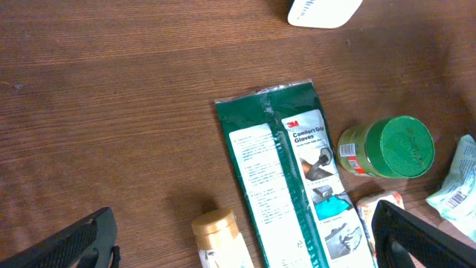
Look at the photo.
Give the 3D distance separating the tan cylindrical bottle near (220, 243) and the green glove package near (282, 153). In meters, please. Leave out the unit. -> 0.13
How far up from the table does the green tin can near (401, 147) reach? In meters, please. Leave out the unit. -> 0.09
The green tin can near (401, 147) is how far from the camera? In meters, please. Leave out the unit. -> 0.25
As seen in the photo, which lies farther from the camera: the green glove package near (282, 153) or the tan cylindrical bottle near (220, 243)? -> green glove package
